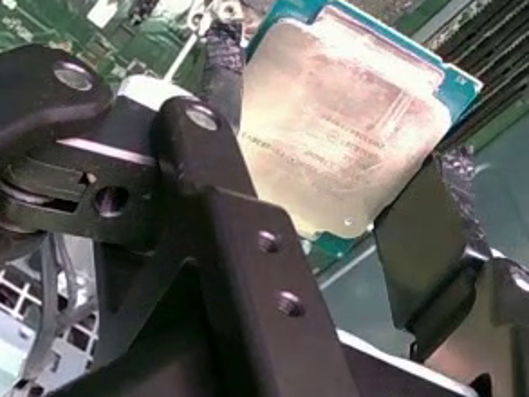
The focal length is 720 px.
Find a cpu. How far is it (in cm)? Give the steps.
Location: (347, 123)
Opposite edges: (244, 69), (415, 173)
Size in pixels = sqrt((415 - 244)^2 + (173 - 69)^2) = 200 px
Actual size: about 4.3 cm
Depth = focal length * actual size / size in pixels = 720 * 4.3 / 200 = 15.5 cm
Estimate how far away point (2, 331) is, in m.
0.247
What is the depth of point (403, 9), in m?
0.256
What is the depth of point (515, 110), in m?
0.280
